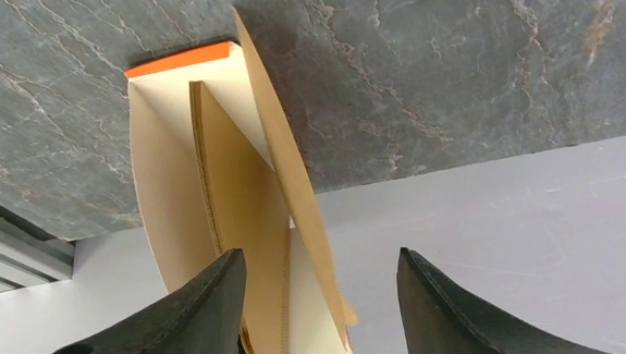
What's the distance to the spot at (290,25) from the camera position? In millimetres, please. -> The spot at (290,25) sits 192 millimetres from the camera.
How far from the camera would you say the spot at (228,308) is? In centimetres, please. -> The spot at (228,308) lies at roughly 12.0 centimetres from the camera.
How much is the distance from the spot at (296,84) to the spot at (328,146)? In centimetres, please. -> The vector from the spot at (296,84) to the spot at (328,146) has a length of 5.8 centimetres.
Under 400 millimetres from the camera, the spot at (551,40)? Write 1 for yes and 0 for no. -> 1
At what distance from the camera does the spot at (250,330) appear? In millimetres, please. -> The spot at (250,330) sits 213 millimetres from the camera.
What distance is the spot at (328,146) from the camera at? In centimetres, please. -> Relative to the camera, the spot at (328,146) sits at a depth of 27.2 centimetres.
